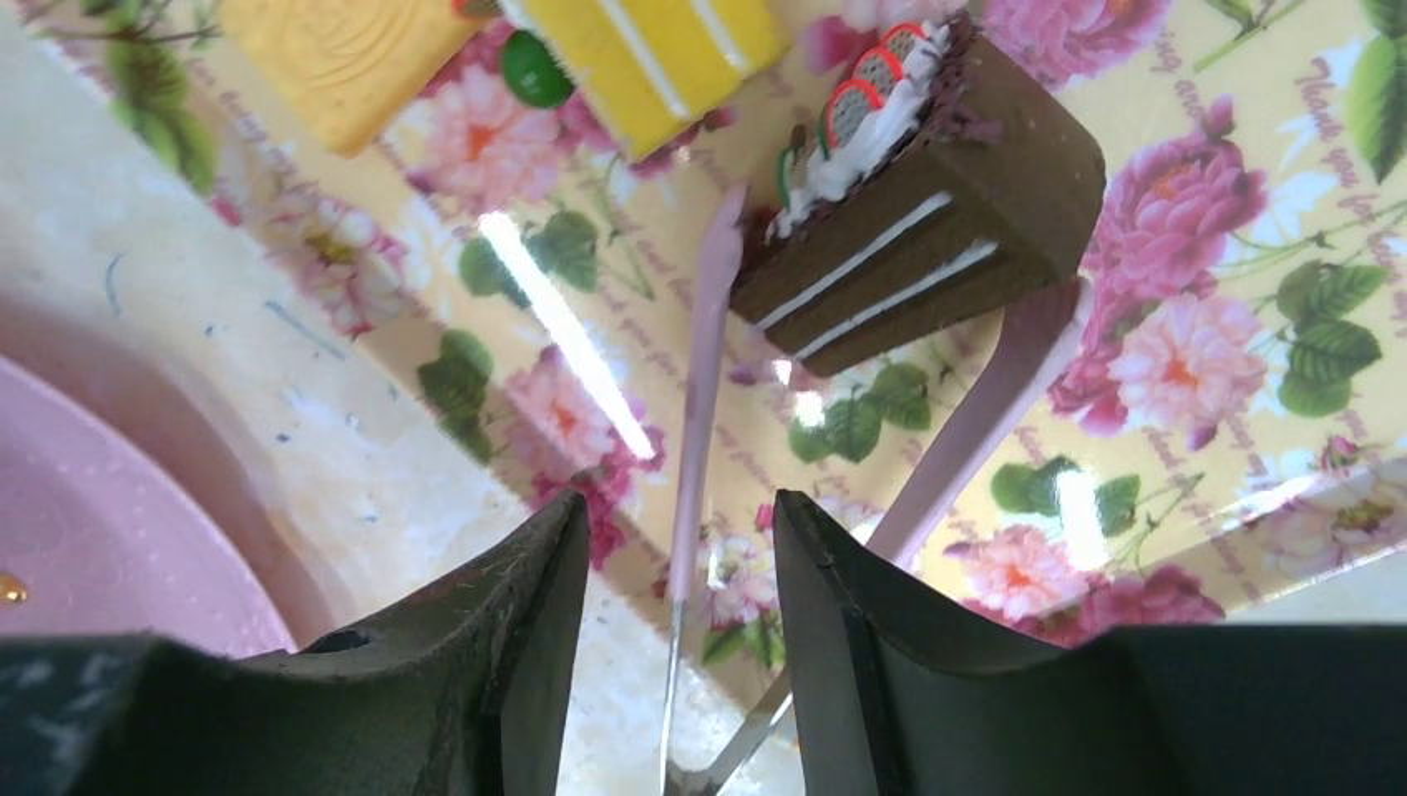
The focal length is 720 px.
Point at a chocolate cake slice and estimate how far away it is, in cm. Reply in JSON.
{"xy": [901, 249], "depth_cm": 11.7}
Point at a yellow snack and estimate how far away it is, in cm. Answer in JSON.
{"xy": [349, 53], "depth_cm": 14.3}
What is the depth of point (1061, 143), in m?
0.110
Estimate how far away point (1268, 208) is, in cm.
13.9
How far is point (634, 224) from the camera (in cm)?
15.8
